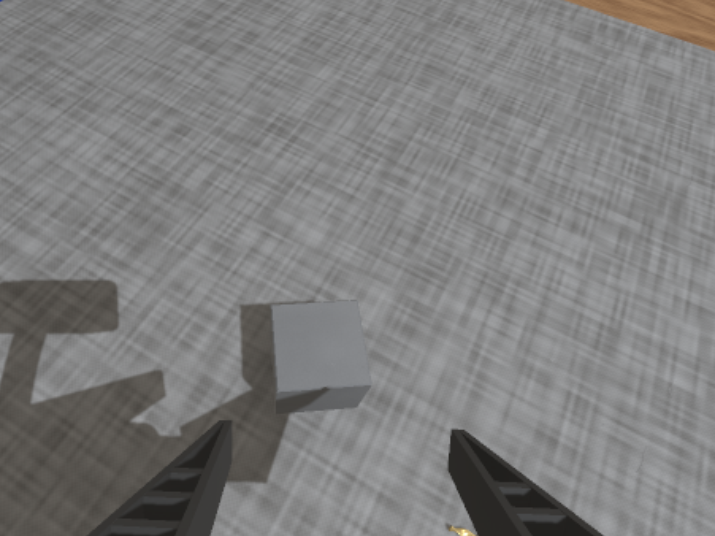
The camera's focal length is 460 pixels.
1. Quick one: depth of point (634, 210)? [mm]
354 mm.
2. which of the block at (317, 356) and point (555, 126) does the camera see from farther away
Point (555, 126).
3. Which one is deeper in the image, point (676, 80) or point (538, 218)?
Point (676, 80).
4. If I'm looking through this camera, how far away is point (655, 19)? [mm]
520 mm.
